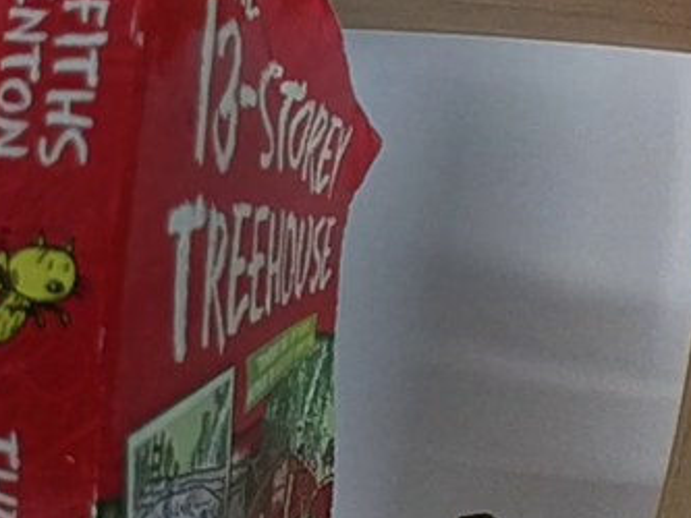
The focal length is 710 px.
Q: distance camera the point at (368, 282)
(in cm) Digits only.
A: 44.0
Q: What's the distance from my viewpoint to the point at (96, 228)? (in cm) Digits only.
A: 5.1
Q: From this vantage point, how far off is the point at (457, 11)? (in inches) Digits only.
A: 10.1
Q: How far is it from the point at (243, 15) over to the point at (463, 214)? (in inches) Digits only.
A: 14.2
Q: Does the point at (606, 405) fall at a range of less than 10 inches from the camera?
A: No.
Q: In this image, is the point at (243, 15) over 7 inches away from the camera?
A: No.
